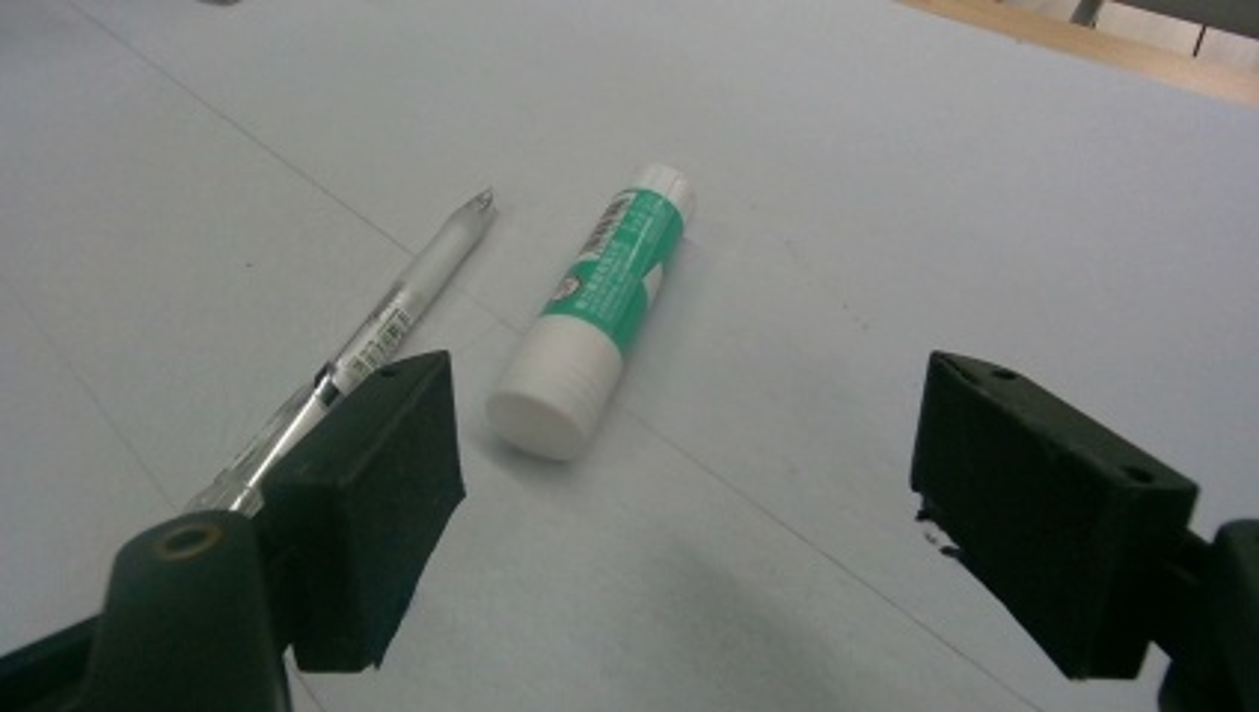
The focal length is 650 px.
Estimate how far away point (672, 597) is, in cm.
14.2
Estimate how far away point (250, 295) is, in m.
0.197
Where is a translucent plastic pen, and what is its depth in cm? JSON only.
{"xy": [363, 354], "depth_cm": 17.2}
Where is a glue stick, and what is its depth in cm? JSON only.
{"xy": [556, 384], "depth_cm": 14.7}
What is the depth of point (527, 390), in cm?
14.5
